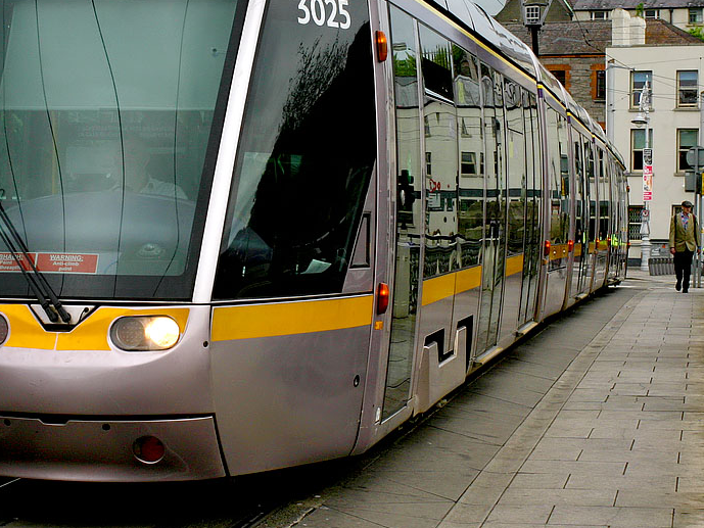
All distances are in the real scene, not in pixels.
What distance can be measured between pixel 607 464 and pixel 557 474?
1.54 ft

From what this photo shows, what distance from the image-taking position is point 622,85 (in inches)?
2708

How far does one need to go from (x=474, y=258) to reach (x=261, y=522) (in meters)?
4.08

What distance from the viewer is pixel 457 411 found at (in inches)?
433

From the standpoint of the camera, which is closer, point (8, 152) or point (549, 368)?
point (8, 152)

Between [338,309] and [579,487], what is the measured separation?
183 cm

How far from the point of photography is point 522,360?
1503cm

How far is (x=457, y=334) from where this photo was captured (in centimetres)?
990

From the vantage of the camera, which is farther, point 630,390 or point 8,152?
point 630,390

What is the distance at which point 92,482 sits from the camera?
6.88 metres

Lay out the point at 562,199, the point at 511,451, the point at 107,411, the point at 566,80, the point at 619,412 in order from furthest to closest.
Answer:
the point at 566,80 → the point at 562,199 → the point at 619,412 → the point at 511,451 → the point at 107,411

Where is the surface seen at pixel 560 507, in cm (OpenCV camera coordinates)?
(106, 124, 724)

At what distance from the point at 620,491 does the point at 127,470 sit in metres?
2.80

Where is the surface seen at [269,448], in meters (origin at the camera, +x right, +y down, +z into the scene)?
(-0.40, 0.89, 6.67)

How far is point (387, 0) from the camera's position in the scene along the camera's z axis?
7.84m

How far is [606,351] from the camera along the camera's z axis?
15.9 m

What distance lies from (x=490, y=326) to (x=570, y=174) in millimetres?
7707

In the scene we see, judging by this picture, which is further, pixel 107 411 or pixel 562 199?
pixel 562 199

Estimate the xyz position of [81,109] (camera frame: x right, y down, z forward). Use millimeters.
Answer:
(-1305, -744, 6603)

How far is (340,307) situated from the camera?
700 cm

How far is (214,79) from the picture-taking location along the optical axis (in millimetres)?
6557

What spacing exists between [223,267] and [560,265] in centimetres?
1193

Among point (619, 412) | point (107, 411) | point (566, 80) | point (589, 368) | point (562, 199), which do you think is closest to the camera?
point (107, 411)
